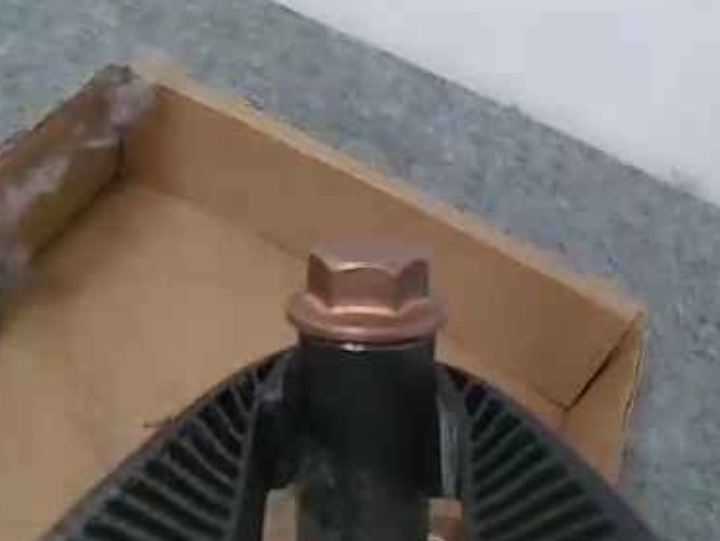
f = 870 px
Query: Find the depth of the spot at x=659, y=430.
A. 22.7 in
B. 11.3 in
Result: B. 11.3 in
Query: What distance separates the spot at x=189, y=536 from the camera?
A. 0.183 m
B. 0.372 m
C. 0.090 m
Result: C. 0.090 m
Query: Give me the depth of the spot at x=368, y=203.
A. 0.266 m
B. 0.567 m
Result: A. 0.266 m
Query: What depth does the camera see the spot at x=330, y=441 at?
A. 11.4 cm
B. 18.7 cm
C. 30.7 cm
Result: A. 11.4 cm
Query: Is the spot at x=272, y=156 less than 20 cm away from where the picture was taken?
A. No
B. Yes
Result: A. No
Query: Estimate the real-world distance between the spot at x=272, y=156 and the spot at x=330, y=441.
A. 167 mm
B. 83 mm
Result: A. 167 mm
